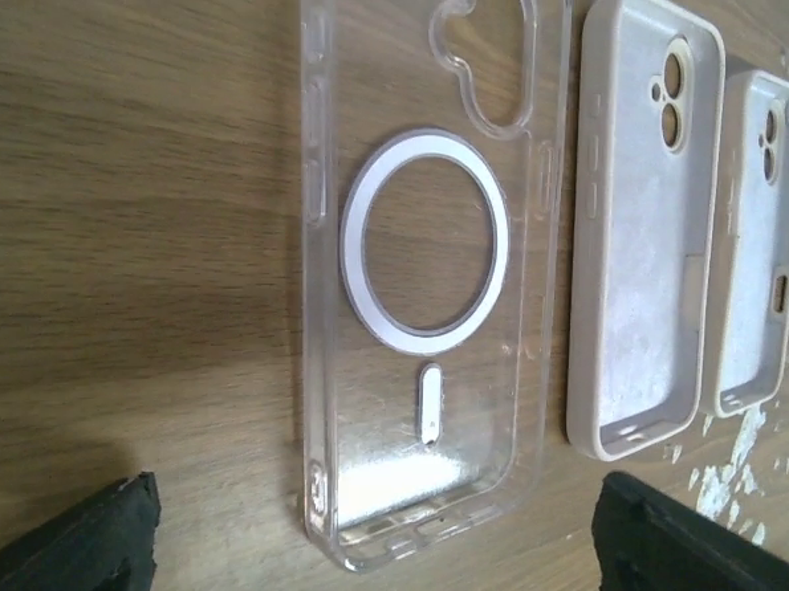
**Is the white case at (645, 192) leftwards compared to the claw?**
no

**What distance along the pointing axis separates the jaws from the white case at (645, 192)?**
That'd be 0.115 meters.

